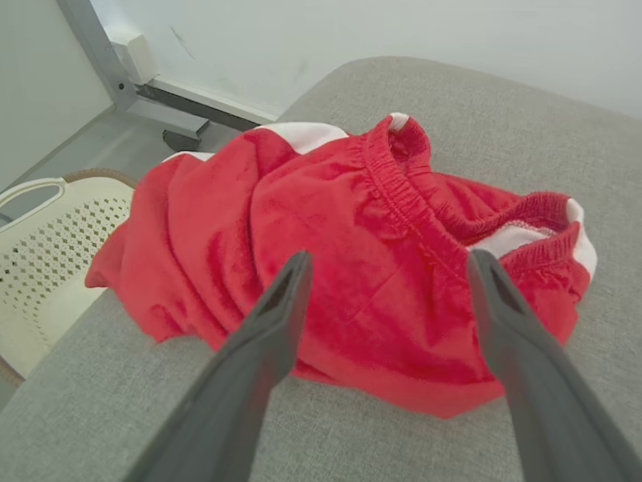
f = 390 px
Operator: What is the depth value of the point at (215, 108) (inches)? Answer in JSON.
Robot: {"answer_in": 31.7}
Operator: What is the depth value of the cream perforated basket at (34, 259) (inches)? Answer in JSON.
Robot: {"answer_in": 24.0}
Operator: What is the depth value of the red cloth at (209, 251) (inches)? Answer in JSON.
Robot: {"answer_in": 8.0}
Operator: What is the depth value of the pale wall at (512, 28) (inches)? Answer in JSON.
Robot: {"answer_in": 16.8}
